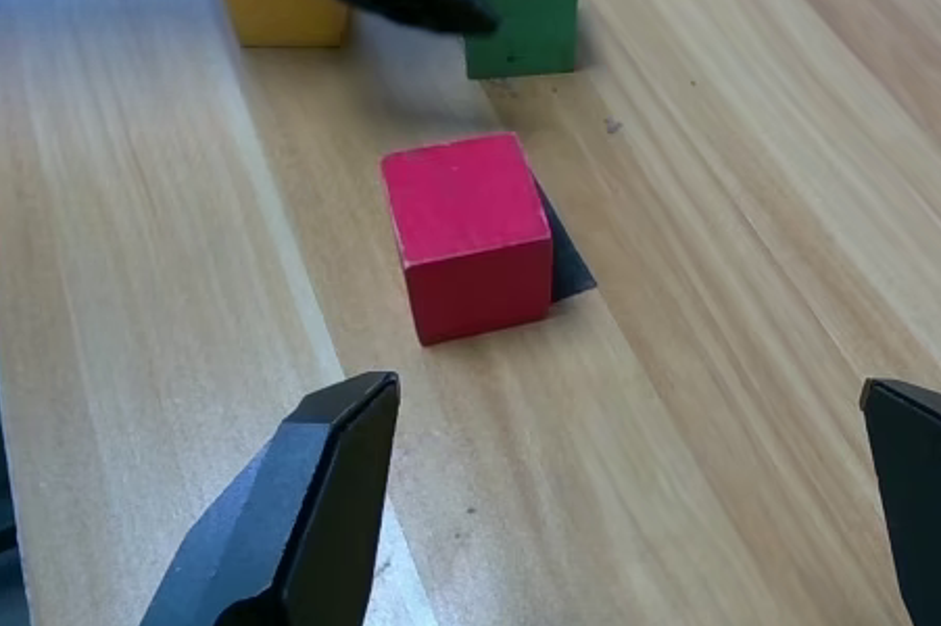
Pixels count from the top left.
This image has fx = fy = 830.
the red block breadth: 3.9 cm.
